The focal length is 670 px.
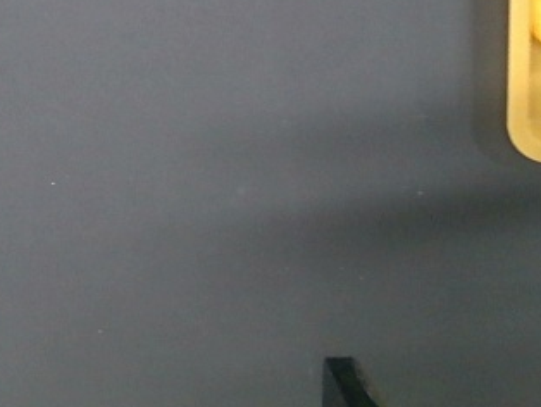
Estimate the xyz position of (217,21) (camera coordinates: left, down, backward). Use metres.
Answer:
(0.041, -0.142, -0.511)

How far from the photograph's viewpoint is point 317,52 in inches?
20.73

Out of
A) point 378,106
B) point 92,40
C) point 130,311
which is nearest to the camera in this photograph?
point 92,40

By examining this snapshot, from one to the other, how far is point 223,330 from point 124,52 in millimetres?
257

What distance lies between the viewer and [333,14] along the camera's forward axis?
51.8cm

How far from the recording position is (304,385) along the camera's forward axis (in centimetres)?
62.5

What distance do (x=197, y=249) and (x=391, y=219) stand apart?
164 millimetres

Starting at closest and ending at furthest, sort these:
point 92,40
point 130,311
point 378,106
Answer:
point 92,40 < point 378,106 < point 130,311

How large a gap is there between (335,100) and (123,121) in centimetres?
17.1

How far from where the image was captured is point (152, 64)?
51.8 centimetres

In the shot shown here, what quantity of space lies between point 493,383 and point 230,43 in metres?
0.381

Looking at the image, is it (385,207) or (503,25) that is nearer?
(503,25)

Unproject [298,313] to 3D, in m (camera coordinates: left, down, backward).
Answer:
(-0.023, 0.094, -0.600)

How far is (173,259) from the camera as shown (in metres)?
0.575

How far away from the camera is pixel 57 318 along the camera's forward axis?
0.585 metres

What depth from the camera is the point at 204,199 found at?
559 mm

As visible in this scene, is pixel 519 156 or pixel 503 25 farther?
pixel 519 156

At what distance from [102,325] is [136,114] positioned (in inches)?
7.67

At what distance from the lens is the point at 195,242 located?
571mm

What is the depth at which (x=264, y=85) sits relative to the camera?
1.743 ft

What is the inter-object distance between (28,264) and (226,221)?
17.8 cm

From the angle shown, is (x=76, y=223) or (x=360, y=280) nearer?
(x=76, y=223)

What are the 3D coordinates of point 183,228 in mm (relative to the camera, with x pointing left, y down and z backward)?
(75, 21, -566)
